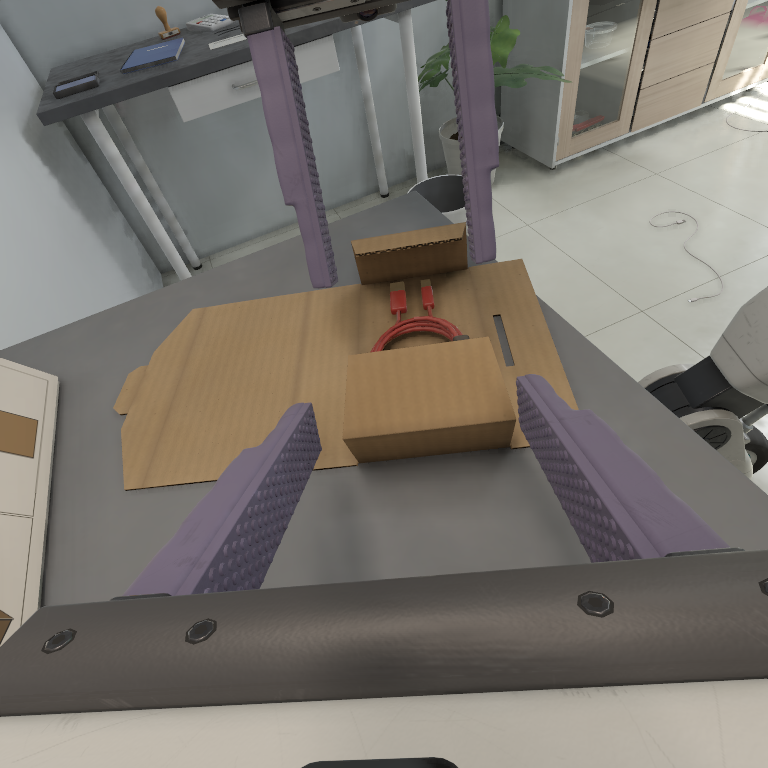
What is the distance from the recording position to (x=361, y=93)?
187.6 centimetres

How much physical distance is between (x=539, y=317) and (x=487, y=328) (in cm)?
3.9

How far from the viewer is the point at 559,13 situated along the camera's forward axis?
1617 millimetres

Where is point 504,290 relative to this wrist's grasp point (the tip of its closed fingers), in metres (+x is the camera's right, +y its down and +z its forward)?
(0.083, -0.088, 0.164)

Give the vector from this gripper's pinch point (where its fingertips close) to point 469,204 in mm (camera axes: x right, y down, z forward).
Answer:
(30, -105, 29)

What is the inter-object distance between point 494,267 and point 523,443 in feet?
0.58

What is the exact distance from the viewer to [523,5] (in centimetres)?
175.3

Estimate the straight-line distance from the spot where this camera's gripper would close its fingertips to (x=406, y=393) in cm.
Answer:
4.4

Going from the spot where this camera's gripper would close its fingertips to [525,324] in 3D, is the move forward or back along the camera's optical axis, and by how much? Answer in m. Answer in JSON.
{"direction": "forward", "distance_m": 0.136}

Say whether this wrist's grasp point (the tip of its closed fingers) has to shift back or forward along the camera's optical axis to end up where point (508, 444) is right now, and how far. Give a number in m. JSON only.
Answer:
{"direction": "forward", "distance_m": 0.069}

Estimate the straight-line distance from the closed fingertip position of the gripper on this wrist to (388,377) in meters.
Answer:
0.05

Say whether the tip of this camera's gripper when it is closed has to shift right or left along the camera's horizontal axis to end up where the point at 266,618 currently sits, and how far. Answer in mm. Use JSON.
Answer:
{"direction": "left", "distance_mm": 32}

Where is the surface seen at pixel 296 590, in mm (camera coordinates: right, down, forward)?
(-14, 34, 77)

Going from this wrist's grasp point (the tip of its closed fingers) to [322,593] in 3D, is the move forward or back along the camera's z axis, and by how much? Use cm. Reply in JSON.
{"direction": "back", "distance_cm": 13.2}

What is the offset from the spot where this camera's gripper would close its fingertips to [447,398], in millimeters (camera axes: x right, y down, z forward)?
(20, -6, 40)

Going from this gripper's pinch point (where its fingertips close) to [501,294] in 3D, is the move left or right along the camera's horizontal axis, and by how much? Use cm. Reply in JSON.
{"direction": "right", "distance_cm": 8.0}

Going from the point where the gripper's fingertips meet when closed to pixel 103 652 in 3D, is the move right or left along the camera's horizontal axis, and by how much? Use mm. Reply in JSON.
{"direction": "left", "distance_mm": 56}

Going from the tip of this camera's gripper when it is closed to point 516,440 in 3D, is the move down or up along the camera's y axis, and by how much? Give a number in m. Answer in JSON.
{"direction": "down", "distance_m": 0.021}

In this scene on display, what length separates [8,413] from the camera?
13.09 inches
